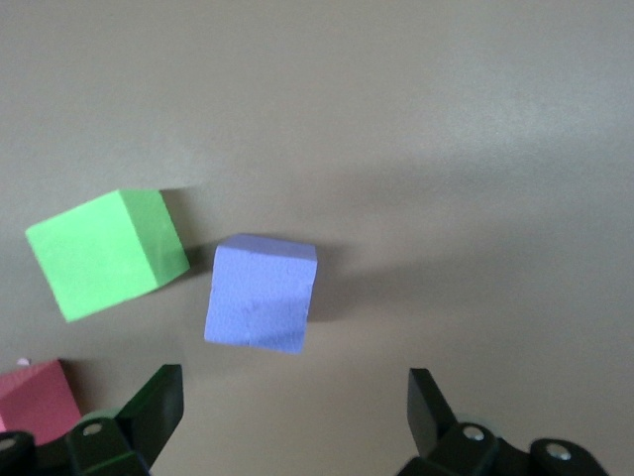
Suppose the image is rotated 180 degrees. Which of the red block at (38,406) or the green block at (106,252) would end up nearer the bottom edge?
The green block.
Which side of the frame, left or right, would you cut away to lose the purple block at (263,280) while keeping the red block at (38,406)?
Right.
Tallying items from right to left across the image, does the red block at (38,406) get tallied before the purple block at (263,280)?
No.
